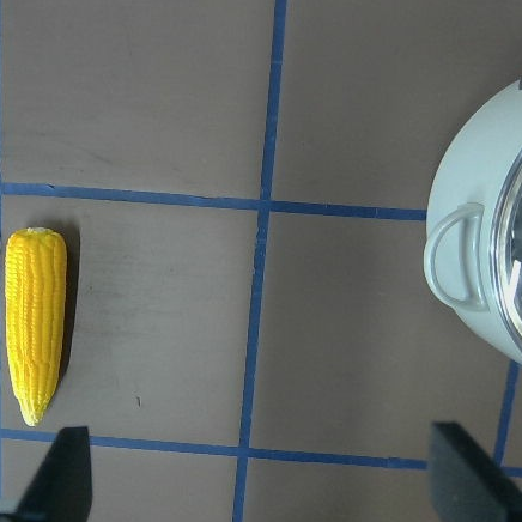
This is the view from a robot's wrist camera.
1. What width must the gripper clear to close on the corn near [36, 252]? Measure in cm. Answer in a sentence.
To fit around the corn near [36, 252], the fingers should spread 4.6 centimetres.
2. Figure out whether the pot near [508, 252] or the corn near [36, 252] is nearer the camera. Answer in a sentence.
The nearer to the camera, of the corn near [36, 252] and the pot near [508, 252], is the pot.
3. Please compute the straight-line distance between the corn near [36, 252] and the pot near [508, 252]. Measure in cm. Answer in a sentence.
The 3D distance between the corn near [36, 252] and the pot near [508, 252] comes to 34.9 centimetres.
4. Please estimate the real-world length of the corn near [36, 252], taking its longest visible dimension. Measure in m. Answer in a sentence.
At its longest, the corn near [36, 252] measures roughly 0.178 metres.
